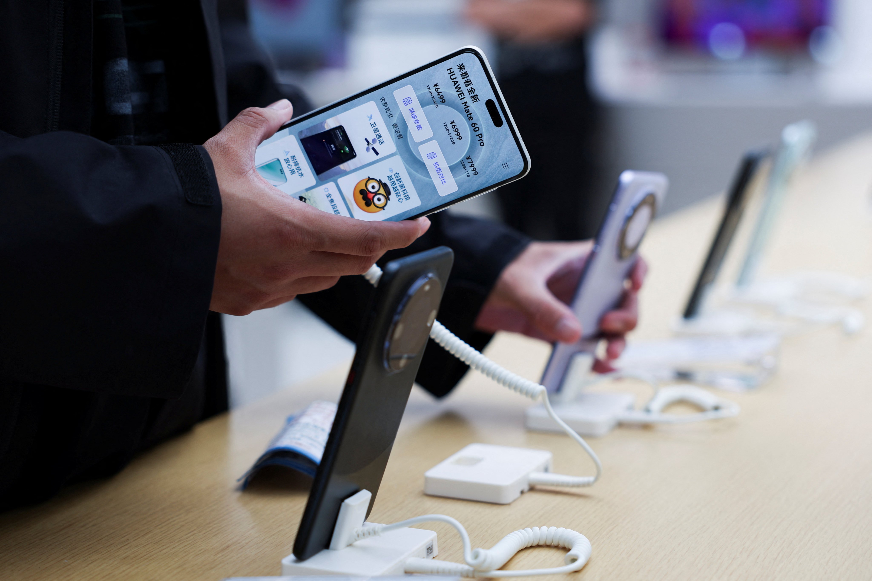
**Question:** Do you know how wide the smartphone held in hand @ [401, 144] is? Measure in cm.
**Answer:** 7.3

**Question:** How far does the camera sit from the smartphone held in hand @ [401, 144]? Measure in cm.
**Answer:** 72.2

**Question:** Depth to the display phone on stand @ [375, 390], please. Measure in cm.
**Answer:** 63.2

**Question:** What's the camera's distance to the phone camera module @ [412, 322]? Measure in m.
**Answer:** 0.628

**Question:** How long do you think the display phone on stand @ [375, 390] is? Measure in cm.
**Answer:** 15.4

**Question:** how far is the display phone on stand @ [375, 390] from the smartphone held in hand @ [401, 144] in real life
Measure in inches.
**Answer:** 6.0

